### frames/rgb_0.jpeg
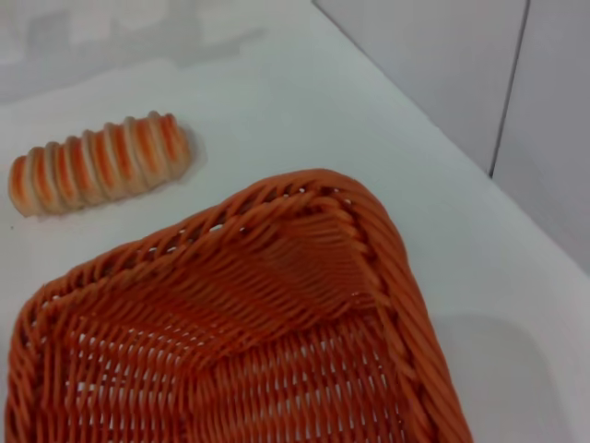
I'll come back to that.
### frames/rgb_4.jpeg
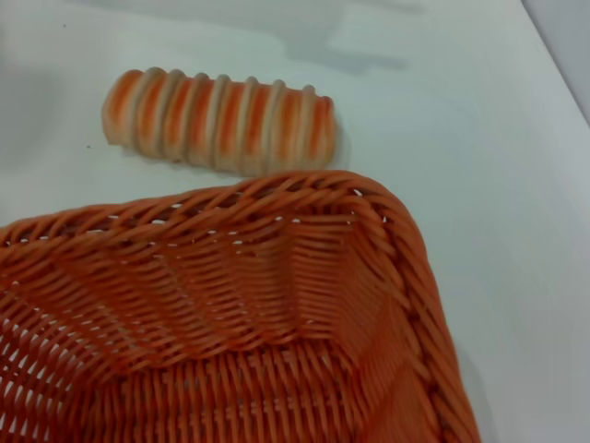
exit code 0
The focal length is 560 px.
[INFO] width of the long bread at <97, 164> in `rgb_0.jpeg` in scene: 5.8 cm
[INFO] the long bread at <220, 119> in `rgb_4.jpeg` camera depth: 31.2 cm
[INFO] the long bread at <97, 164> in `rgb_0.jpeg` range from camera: 41.6 cm
